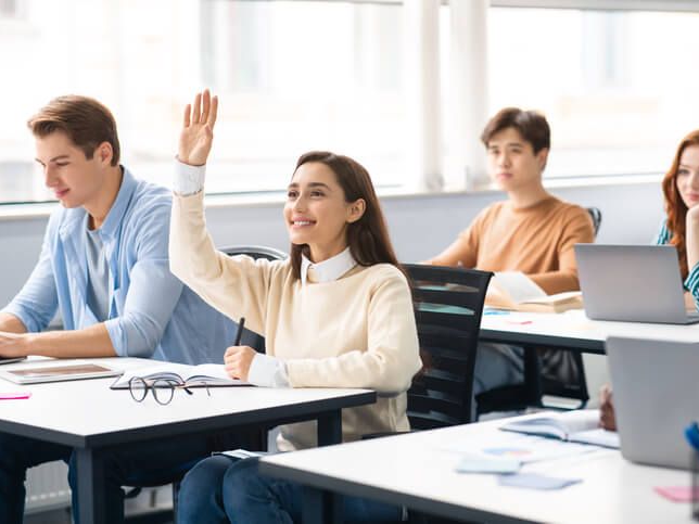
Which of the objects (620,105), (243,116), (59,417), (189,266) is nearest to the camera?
(59,417)

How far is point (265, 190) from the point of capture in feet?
26.1

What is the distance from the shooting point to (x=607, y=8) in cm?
982

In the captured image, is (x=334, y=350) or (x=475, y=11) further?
(x=475, y=11)

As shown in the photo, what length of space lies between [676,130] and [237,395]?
7.22m

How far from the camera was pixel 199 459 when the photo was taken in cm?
436

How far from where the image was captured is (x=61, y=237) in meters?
5.20

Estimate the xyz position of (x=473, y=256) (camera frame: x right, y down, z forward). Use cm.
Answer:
(48, -2, 729)

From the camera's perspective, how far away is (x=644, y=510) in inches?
96.6

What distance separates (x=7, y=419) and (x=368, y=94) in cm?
514

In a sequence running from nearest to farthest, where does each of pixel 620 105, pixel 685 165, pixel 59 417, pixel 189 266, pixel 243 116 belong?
1. pixel 59 417
2. pixel 189 266
3. pixel 685 165
4. pixel 243 116
5. pixel 620 105

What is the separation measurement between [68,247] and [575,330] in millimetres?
1403

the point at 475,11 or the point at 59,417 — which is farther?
the point at 475,11

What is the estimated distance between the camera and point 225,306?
14.8 feet

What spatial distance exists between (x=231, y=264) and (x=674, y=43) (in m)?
6.50

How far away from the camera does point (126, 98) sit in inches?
285

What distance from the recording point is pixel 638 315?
210 inches

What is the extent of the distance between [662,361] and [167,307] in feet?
7.68

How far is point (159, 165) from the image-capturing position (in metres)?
7.43

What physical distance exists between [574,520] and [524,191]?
473cm

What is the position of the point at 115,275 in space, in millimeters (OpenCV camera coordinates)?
(-621, 35, 5010)

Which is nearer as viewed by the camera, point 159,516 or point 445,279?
point 445,279

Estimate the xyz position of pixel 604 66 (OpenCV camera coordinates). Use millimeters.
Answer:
(1355, -1040, 10047)
